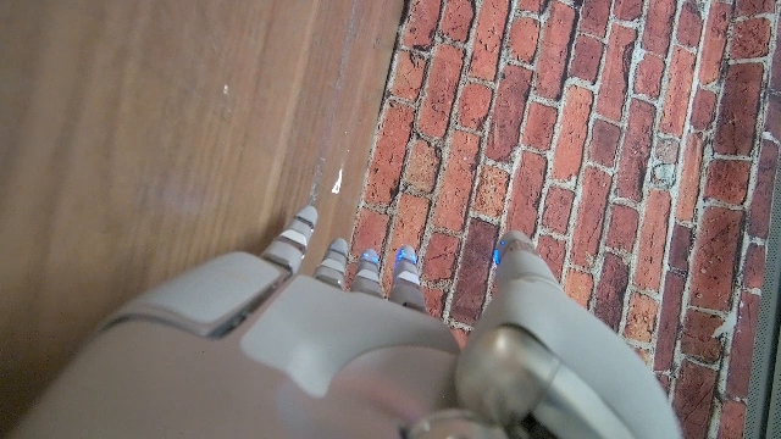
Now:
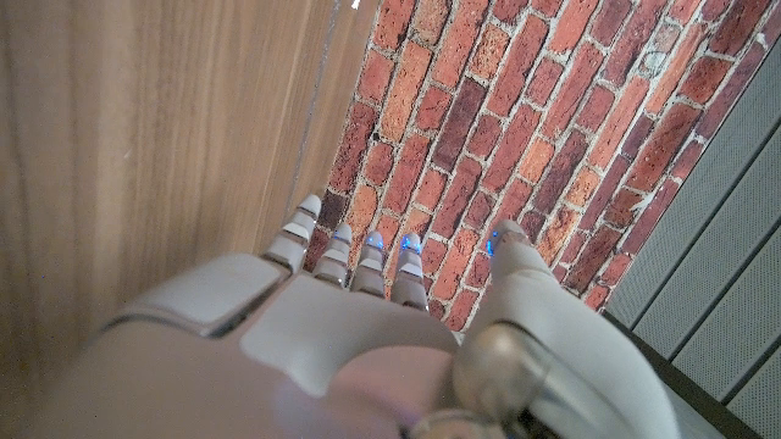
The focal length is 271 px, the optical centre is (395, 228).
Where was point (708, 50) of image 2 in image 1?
[716, 154]
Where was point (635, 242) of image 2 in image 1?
[740, 380]
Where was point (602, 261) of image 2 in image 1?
[708, 416]
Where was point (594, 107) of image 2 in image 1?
[621, 226]
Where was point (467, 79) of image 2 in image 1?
[472, 221]
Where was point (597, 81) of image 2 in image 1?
[613, 200]
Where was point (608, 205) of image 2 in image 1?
[680, 333]
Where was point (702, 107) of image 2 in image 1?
[742, 208]
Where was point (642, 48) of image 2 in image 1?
[647, 163]
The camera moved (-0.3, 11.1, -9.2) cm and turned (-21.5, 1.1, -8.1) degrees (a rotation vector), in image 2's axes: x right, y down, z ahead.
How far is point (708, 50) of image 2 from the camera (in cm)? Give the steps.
In image 1: (716, 154)
Lens distortion: small, but non-square pixels can throw off triangulation
Depth by eye ≈ 59.1 cm
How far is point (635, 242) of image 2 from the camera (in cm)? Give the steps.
In image 1: (740, 380)
Lens distortion: small, but non-square pixels can throw off triangulation
Depth by eye ≈ 68.9 cm
